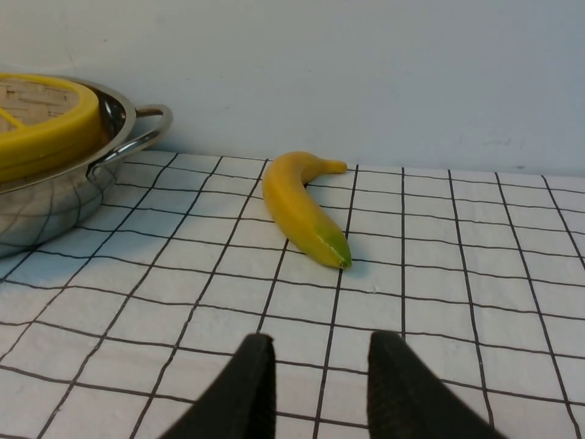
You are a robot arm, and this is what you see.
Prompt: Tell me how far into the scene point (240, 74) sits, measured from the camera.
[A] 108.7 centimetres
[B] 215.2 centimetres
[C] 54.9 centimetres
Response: C

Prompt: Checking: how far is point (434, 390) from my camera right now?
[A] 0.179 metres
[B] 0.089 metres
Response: B

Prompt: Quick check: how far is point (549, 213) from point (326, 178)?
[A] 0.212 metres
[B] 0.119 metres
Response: A

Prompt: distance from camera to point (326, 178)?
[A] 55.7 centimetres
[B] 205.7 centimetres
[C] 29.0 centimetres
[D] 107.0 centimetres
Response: A

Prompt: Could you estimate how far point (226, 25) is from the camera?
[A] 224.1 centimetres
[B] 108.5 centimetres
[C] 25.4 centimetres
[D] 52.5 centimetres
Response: D

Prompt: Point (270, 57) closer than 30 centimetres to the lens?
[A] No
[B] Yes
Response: A

